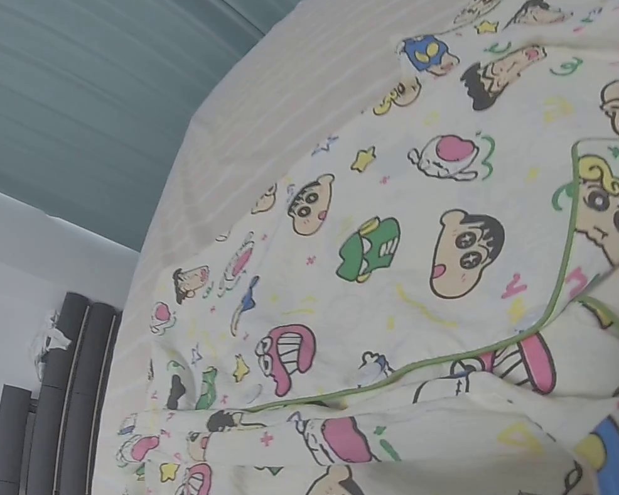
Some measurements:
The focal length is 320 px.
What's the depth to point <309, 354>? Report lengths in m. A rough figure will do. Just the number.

0.18

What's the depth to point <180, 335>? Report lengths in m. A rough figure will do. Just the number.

0.34

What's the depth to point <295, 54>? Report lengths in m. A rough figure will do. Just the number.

0.62

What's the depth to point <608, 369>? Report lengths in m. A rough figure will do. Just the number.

0.07

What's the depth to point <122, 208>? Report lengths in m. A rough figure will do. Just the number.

2.07

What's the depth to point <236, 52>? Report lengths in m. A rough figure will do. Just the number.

1.38

